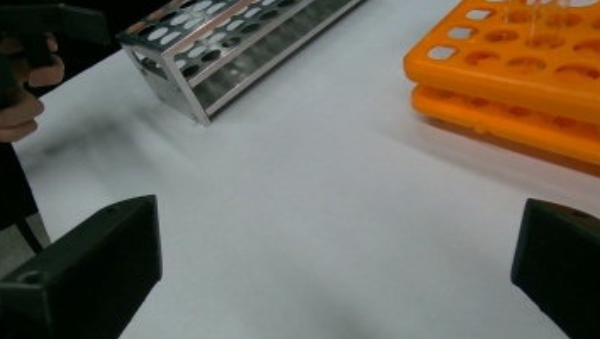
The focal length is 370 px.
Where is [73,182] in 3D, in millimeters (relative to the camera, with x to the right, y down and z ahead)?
(-203, 11, 327)

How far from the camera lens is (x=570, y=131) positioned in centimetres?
18.1

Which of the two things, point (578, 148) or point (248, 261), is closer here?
point (578, 148)

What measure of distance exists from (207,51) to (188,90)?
44mm

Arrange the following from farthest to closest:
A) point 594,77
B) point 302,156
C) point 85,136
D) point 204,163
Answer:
point 85,136 > point 204,163 > point 302,156 > point 594,77

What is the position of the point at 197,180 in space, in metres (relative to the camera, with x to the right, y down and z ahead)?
(-0.078, 0.008, 0.278)

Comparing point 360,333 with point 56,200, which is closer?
point 360,333

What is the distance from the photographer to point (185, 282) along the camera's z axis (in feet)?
0.71

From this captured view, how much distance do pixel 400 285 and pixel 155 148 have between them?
0.24 m

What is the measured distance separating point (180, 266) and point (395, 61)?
9.03 inches

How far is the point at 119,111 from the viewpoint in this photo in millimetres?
398

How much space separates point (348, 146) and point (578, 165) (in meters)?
0.13

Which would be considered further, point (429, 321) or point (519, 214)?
point (519, 214)

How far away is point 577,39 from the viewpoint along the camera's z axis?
18.8 centimetres

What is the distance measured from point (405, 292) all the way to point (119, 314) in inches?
5.26

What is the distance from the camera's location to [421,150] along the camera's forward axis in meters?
0.23

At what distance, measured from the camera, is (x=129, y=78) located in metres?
0.45

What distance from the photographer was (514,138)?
7.76 inches

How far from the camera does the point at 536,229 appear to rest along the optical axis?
8.0 centimetres

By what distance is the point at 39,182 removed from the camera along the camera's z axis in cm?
34.4

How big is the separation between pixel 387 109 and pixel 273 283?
149mm

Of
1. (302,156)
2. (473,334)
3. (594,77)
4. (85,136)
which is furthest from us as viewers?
(85,136)

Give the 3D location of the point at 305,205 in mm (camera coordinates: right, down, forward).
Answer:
(4, 23, 228)
